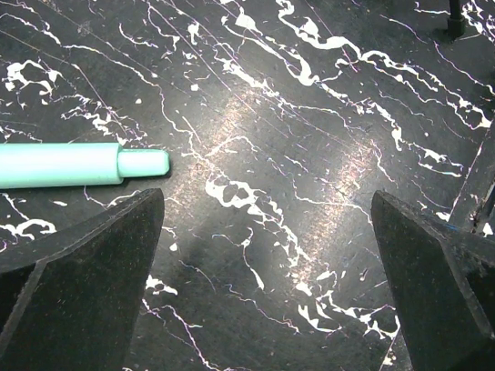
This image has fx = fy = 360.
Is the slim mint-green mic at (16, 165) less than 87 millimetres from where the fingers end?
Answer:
no
